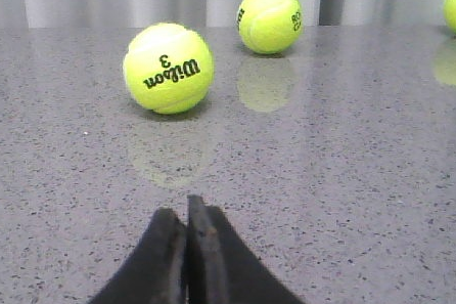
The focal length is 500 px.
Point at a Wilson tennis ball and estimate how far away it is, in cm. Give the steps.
Location: (269, 15)
Edges: (236, 22), (300, 17)
Apparent span = sqrt((300 - 236)**2 + (22 - 17)**2) = 64 px
True span ~ 6.5 cm
Depth = focal length * true span / apparent span = 500 * 6.5 / 64 = 50.8 cm
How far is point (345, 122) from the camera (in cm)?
37.2
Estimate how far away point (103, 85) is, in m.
0.460
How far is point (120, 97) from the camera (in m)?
0.429
